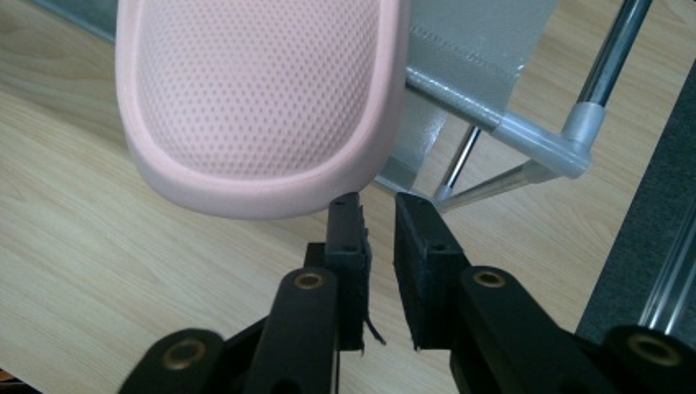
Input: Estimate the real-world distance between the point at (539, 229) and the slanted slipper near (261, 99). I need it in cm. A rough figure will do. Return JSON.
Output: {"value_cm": 29}
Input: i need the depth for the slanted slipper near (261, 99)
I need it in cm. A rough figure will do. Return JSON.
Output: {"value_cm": 11}
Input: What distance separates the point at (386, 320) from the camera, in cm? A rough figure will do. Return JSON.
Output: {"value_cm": 30}
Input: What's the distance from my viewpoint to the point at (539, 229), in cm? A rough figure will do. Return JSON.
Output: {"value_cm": 31}
